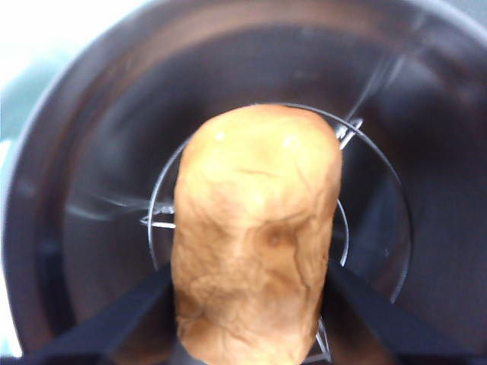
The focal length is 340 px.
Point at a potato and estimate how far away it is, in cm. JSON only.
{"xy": [255, 239], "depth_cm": 7.7}
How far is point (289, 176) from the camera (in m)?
0.079
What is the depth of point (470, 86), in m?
0.115
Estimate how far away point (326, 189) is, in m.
0.083
